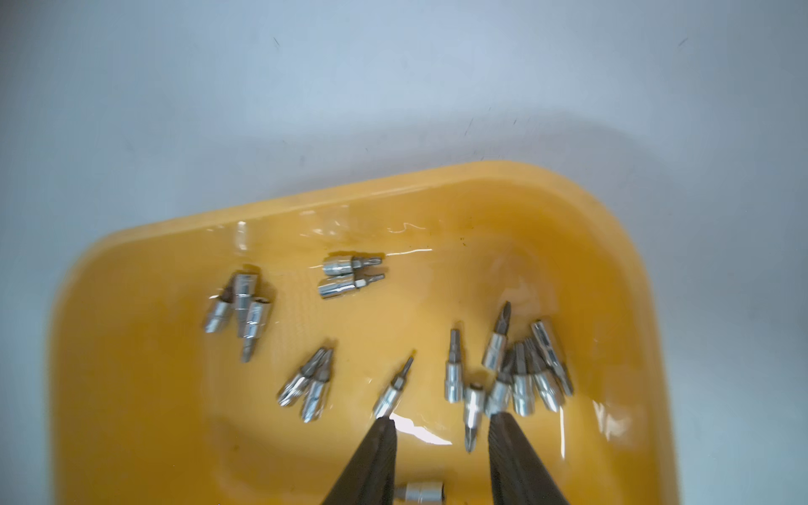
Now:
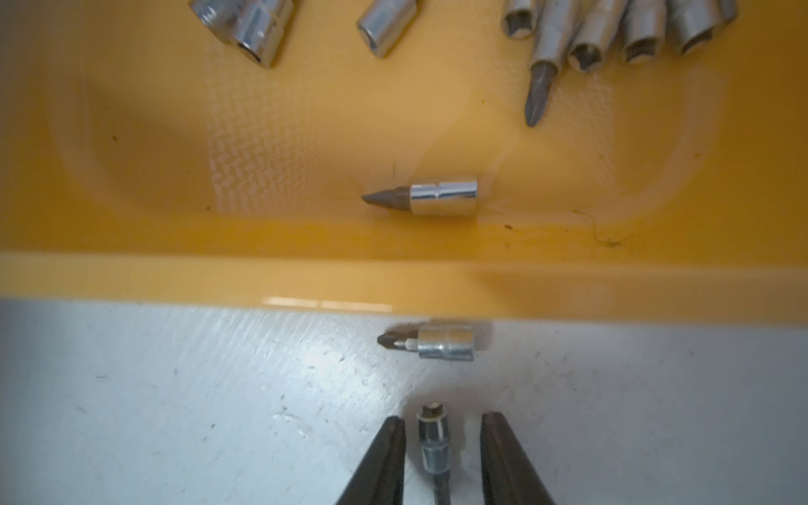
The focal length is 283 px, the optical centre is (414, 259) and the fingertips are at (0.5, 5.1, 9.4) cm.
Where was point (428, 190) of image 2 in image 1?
[415, 495]
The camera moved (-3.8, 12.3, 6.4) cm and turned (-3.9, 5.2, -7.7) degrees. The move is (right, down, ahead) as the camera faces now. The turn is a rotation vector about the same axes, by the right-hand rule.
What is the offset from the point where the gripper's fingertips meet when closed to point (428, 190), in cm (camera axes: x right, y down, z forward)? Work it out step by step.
Match in image 1: (415, 495)
Lens distortion: small, but non-square pixels can throw off triangulation
Estimated depth ≈ 8.6 cm
Right of the camera ≈ 0.4 cm
Down from the camera ≈ -1.9 cm
From the fingertips = (right, down, depth) - fingertips = (0.4, -1.9, 8.6) - (0.5, 5.1, 9.4) = (-0.1, -7.0, -0.8) cm
Is that point where the fingertips would close? no
